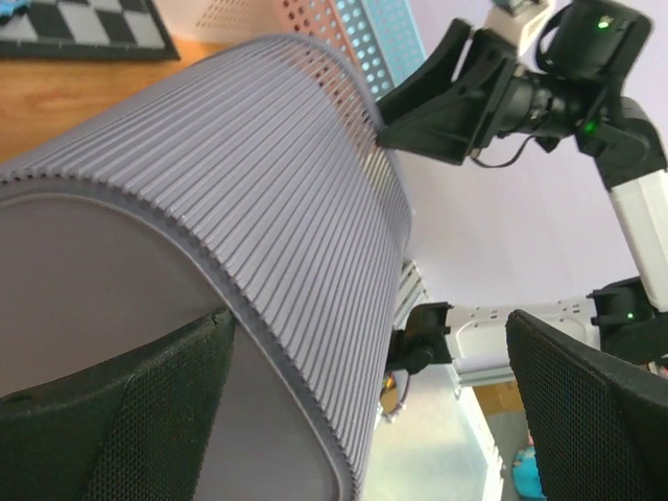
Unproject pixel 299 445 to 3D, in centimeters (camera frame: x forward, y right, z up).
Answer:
(15.2, -1.2, -6.5)

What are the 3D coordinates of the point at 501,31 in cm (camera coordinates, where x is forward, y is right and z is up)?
(35.1, 13.5, 17.6)

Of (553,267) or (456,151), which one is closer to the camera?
(456,151)

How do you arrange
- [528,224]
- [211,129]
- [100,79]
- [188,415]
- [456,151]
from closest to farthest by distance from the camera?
[188,415]
[211,129]
[456,151]
[100,79]
[528,224]

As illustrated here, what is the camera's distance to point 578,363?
90 millimetres

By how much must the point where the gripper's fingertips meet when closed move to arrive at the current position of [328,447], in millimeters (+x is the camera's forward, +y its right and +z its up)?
(4, -14, -47)

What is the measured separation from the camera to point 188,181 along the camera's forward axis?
146mm

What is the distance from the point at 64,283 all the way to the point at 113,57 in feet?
1.32

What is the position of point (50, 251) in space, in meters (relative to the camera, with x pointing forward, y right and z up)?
(0.135, -0.081, 0.000)

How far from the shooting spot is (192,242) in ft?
0.44

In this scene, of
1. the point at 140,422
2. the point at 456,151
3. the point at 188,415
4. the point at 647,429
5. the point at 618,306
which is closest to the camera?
the point at 647,429

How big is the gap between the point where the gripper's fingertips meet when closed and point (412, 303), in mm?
791

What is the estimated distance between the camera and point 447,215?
0.91m

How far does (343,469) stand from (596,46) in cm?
38.4

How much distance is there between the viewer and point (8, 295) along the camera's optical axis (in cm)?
13.9

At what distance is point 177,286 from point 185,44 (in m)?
0.53

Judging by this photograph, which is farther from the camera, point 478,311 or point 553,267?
point 553,267

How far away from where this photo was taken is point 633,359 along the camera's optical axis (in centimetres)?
49.3

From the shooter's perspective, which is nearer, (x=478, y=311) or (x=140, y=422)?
(x=140, y=422)

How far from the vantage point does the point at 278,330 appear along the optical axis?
14.4cm

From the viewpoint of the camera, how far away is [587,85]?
39.0cm

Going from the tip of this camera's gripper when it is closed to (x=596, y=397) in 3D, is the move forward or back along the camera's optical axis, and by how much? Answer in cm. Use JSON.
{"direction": "back", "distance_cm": 6.6}

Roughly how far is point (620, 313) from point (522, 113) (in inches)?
11.31

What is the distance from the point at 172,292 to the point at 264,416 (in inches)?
1.98

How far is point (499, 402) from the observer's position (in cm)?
252.7

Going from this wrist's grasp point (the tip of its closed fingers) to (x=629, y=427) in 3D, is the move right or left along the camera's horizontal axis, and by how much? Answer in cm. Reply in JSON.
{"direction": "right", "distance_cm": 3.8}
